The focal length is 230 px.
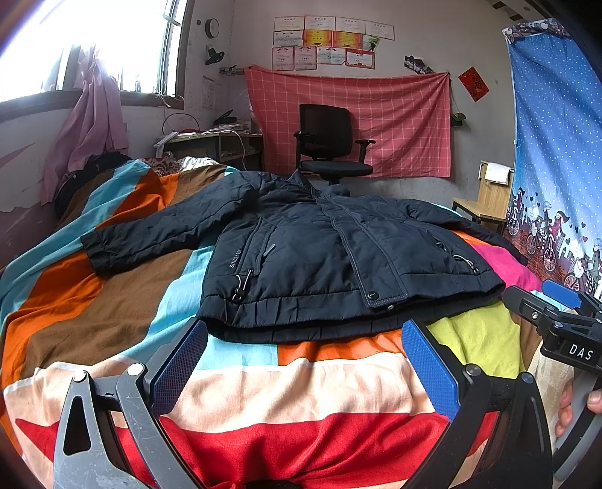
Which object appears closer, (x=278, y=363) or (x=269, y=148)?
(x=278, y=363)

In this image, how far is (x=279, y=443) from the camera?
14.6 cm

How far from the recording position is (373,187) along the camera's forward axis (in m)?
2.061

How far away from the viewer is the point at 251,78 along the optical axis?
157.3 centimetres

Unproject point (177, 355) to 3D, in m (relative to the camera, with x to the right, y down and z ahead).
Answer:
(-0.050, 0.042, 0.076)

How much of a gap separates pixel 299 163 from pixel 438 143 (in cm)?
141.2

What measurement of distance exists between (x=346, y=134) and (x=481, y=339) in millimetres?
1861

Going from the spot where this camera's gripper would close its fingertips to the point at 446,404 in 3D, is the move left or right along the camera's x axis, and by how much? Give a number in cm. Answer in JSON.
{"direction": "right", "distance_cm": 5.1}

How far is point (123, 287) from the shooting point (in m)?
0.304

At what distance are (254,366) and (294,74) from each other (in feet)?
7.125

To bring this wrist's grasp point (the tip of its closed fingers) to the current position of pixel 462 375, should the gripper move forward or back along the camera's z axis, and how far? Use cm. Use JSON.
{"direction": "back", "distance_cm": 7.2}

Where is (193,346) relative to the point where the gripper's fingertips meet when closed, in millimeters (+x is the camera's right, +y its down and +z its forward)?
(-49, 8, -40)

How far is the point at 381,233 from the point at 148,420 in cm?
40.1

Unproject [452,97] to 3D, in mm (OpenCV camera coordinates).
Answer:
(1484, -1520, 1511)

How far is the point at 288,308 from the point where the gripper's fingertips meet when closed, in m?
0.146

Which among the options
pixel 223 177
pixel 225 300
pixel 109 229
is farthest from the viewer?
pixel 223 177

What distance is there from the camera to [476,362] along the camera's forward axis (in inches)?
8.48

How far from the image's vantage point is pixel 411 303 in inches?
10.82

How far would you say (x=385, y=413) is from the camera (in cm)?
16.9

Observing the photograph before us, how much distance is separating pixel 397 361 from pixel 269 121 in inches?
80.21

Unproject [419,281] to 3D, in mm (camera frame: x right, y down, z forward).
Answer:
(160, 40, 282)

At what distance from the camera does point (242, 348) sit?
245mm

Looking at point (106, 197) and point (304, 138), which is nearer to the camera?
point (106, 197)

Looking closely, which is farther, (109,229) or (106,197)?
(106,197)

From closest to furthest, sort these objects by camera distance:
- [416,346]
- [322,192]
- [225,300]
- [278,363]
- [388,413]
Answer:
[416,346] → [388,413] → [278,363] → [225,300] → [322,192]

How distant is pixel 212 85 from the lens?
1.401m

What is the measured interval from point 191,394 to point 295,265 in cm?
20.7
